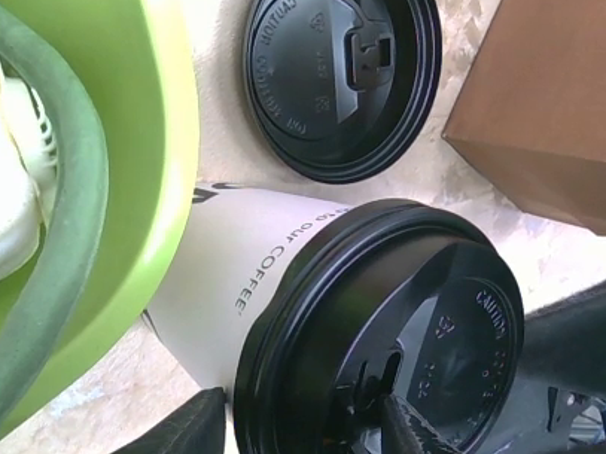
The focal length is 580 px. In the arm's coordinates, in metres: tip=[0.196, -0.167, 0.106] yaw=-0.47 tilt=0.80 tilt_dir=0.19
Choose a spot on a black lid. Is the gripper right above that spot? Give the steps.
Black lid: at (344, 33)
Going straight down, the gripper lands at: (300, 403)
Gap right in the picture ≈ 0.092 m
Gap up in the picture ≈ 0.093 m
Picture right, in the arm's axes = (cos(yaw), sin(yaw)) = (cos(-0.47), sin(-0.47)) = (0.892, -0.453)
Picture up, in the arm's axes = (-sin(yaw), cos(yaw)) = (0.453, 0.892)
Move = gap right × picture right + gap up × picture up = 0.092 × (0.892, -0.453) + 0.093 × (0.453, 0.892) = (0.124, 0.041) m
Target = tip + move = (0.196, -0.167) + (0.124, 0.041) = (0.320, -0.126) m
Distance to move = √(0.124² + 0.041²) = 0.131 m
Lined up (within 0.02 m)? 0.131 ≥ 0.02, so no
